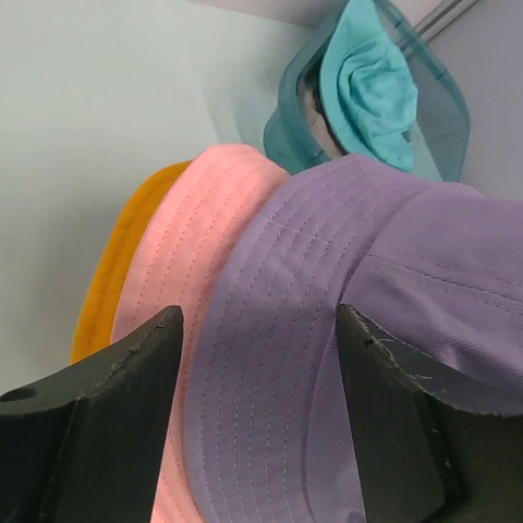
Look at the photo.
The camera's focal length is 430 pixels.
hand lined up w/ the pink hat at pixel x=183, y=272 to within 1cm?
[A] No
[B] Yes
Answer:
[A]
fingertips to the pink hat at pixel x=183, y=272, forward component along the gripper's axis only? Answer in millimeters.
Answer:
19mm
